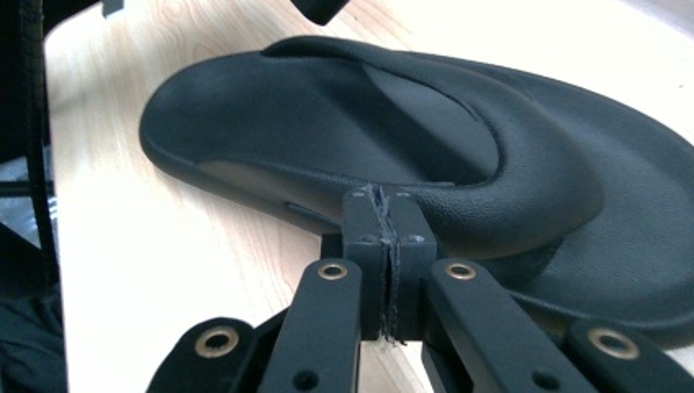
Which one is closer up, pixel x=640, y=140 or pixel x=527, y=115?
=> pixel x=527, y=115
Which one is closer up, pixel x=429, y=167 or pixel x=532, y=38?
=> pixel x=429, y=167
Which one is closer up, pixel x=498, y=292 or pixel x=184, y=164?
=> pixel x=498, y=292
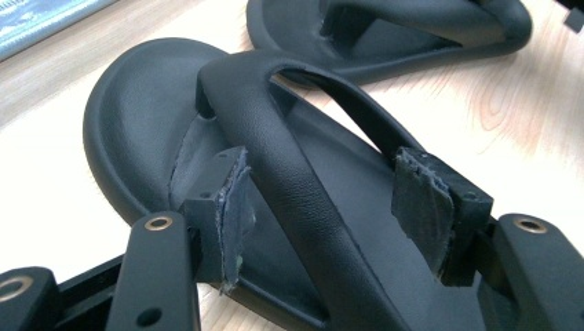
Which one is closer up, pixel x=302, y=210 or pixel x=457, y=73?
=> pixel x=302, y=210
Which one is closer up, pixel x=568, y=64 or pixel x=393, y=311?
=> pixel x=393, y=311
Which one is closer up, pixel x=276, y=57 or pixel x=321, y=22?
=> pixel x=276, y=57
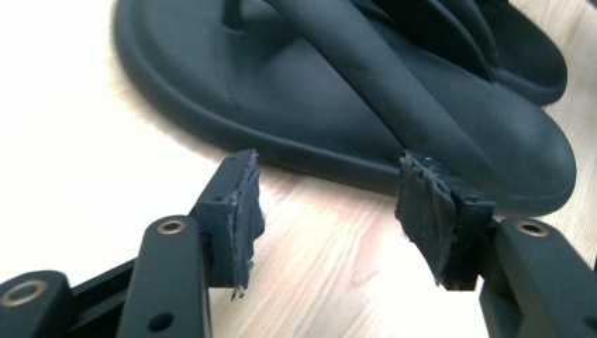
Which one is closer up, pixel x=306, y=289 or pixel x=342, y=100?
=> pixel x=306, y=289
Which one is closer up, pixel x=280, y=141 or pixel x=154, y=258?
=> pixel x=154, y=258
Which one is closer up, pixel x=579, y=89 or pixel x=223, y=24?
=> pixel x=223, y=24
